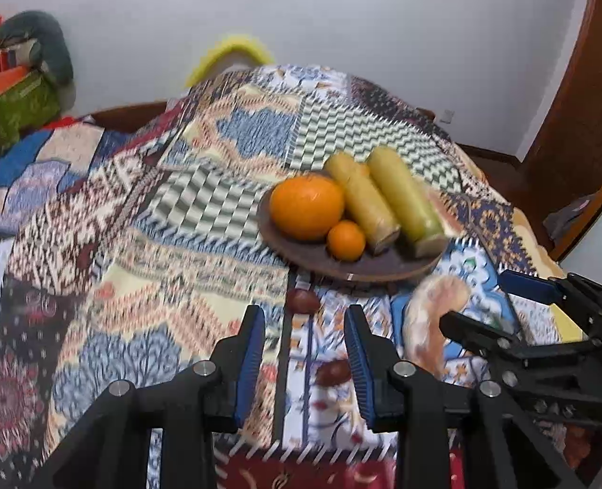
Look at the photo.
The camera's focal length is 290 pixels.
Camera-wise, the small orange at pixel x=346, y=240 or the surface at x=484, y=328, which is closer? Reply in plain English.
=> The surface at x=484, y=328 is the nearer one.
Less than 400 millimeters from the camera: is that where the plate at pixel x=305, y=262 is? Write 1 for yes and 0 for no.
=> 1
Tell me the distance from the viewpoint to the surface at x=226, y=24. Reply in plain English.
=> That's 1002 millimeters.
How far into the scene is the big orange at pixel x=306, y=206, counting from the camera? Reply in plain English.
=> It's about 242 millimeters away.
Is the surface at x=483, y=364 in excess of 80 millimeters from the lens? Write 1 for yes and 0 for no.
=> 1
Is the separation between the surface at x=526, y=209 and the camera under 640 millimeters? Write 1 for yes and 0 for no.
=> 0
Find the distance between the surface at x=441, y=302 and the camera. Reply in plain English.
=> The depth is 216 millimeters.
